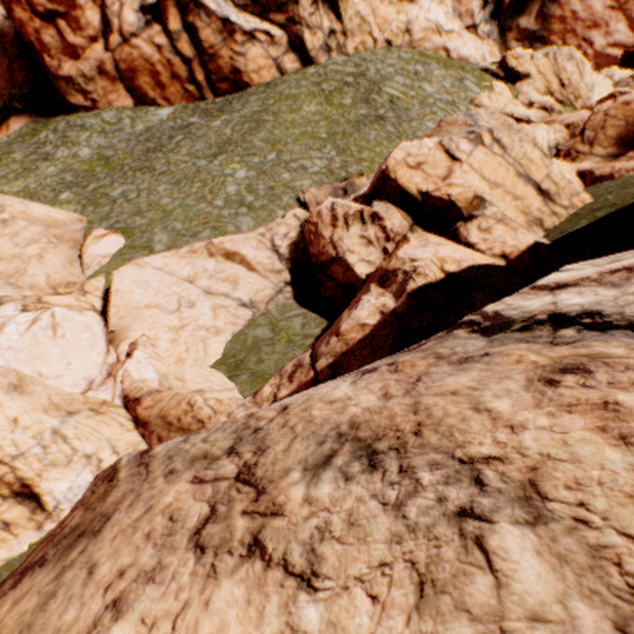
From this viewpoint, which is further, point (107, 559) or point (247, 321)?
point (247, 321)

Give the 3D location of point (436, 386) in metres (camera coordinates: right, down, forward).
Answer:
(0.62, 0.36, 2.68)

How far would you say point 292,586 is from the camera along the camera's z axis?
5.07 ft

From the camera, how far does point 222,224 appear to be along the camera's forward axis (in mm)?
31854

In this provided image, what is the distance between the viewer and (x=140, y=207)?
35.1 metres

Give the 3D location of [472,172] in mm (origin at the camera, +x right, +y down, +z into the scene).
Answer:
(7613, -6906, 25550)

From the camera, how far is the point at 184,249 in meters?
29.3

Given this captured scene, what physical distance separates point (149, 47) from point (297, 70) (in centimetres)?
1246

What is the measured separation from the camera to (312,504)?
6.18ft

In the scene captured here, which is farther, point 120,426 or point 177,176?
point 177,176

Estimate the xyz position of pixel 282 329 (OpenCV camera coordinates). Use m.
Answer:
(-1.51, 0.65, 25.56)

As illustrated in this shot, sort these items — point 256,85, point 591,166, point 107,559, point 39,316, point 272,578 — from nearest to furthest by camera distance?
point 272,578
point 107,559
point 39,316
point 591,166
point 256,85

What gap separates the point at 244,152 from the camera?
38435 millimetres

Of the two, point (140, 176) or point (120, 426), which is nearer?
point (120, 426)

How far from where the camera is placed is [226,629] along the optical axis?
1.49 meters

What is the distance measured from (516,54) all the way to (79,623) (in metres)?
58.4

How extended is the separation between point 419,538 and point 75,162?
48.9 m

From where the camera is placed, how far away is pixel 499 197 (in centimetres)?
2558

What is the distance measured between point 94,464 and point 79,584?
63.1ft

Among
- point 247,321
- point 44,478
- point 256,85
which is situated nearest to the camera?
point 44,478

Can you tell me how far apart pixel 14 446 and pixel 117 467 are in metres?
17.1

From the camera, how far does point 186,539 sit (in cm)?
206

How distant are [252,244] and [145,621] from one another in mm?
27543
